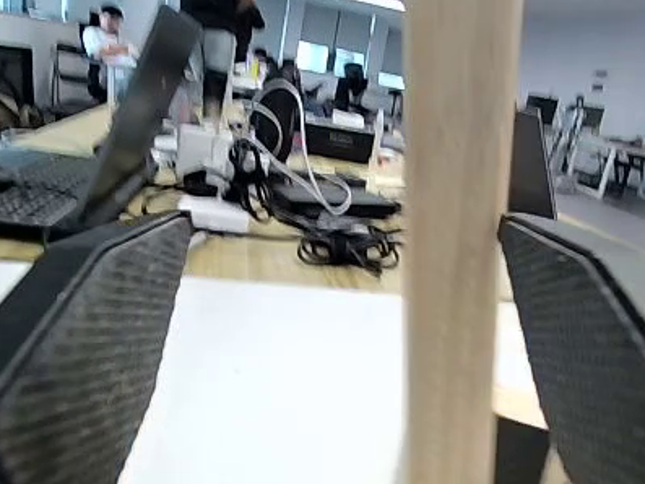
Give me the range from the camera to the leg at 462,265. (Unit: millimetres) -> 105mm
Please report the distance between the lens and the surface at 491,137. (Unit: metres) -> 0.097m
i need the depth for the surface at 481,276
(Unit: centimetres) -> 10.5cm
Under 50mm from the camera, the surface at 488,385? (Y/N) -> N
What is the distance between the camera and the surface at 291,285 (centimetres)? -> 50.8cm
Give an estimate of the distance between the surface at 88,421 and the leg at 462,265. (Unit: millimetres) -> 74mm
